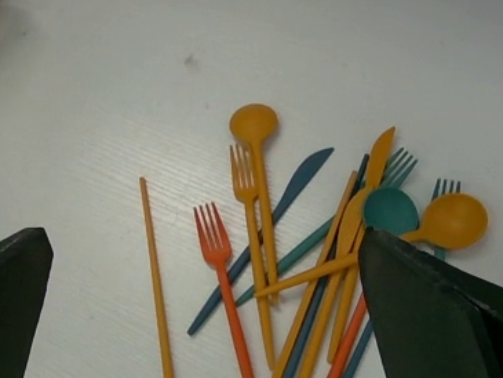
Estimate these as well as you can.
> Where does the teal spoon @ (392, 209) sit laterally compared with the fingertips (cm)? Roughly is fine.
14 cm right
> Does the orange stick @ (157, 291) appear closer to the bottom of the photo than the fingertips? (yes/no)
yes
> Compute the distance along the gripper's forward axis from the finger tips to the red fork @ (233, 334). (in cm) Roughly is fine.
approximately 8 cm
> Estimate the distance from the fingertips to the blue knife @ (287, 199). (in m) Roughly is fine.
approximately 0.29 m
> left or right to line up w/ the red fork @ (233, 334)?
right
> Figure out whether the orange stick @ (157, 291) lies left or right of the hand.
left
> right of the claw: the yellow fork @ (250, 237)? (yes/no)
yes
